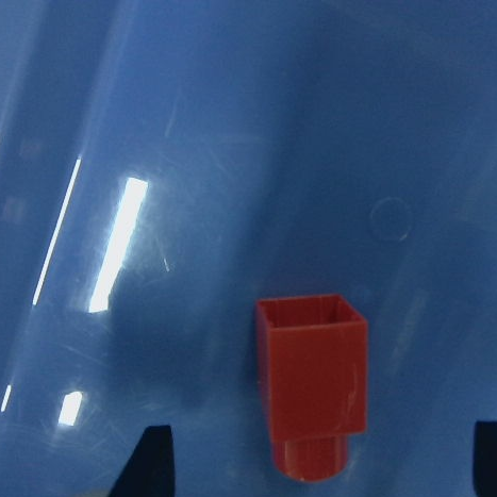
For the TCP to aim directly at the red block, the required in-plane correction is zero centimetres to the left and two centimetres up.
